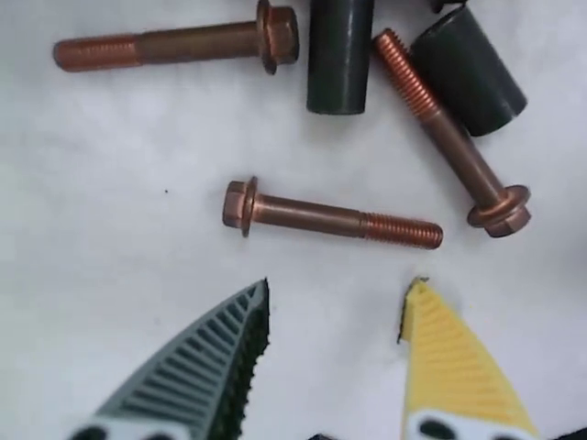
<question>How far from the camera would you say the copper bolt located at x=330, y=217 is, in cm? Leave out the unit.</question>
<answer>13.8</answer>
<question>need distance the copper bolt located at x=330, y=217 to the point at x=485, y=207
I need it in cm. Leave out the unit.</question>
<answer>4.9</answer>
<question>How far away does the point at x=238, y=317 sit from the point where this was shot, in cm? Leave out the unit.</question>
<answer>11.1</answer>
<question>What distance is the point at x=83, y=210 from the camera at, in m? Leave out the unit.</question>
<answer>0.149</answer>
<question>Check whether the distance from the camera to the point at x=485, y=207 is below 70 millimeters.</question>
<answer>Nope</answer>
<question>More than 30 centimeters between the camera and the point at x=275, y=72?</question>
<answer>Nope</answer>
